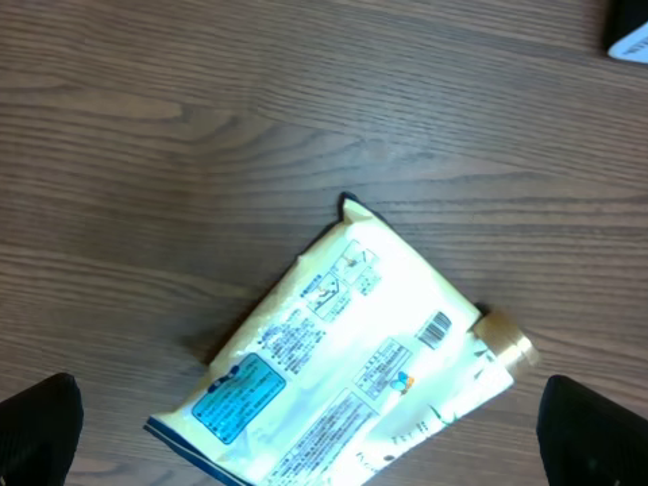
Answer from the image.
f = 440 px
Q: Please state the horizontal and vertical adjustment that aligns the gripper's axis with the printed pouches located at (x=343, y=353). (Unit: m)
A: It's 0.029 meters to the right and 0.133 meters down in the gripper's frame.
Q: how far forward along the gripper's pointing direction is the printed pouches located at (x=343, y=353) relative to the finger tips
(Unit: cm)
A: 17.3 centimeters forward.
